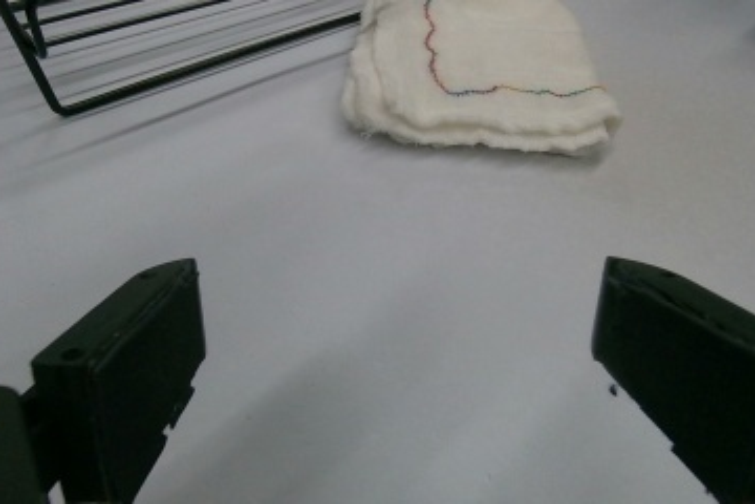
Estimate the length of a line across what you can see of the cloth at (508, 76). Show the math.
Real size ~ 13.5 cm
Opposite edges: (347, 76), (596, 76)
Size in the image = 596 - 347 = 249 px
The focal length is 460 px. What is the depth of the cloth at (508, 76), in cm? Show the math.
Distance = focal length * real size / size in the image = 460 * 13.5 / 249 = 24.9 cm
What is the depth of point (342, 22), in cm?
28.6
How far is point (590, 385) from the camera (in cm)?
15.4
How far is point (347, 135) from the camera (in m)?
0.221
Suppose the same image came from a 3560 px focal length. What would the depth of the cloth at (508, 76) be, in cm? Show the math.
Distance = focal length * real size / size in the image = 3560 * 13.5 / 249 = 193.0 cm
